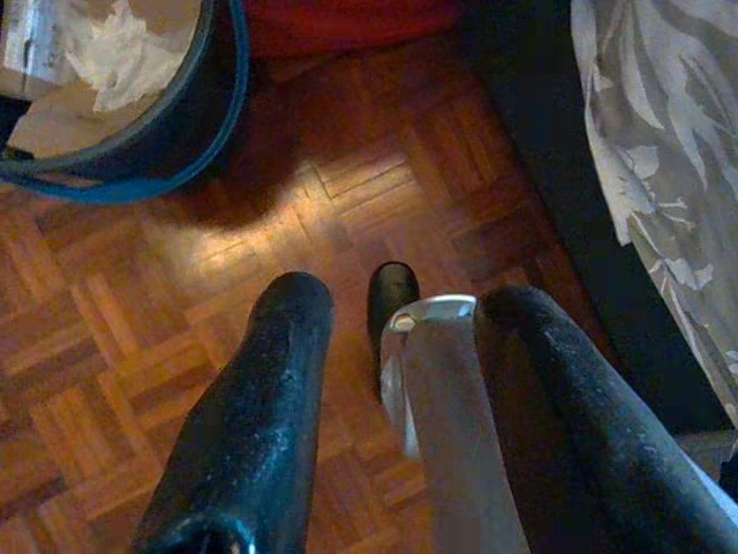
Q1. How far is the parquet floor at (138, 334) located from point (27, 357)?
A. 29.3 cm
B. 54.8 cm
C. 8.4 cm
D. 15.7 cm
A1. D. 15.7 cm

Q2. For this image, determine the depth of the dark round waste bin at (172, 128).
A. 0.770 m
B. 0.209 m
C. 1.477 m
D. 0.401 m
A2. D. 0.401 m

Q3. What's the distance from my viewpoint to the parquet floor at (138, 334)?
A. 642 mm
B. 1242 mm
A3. A. 642 mm

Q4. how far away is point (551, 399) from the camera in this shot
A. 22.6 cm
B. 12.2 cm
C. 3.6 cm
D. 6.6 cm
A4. D. 6.6 cm

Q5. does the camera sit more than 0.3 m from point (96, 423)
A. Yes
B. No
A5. A. Yes

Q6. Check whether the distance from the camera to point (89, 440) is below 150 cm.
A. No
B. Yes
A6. B. Yes

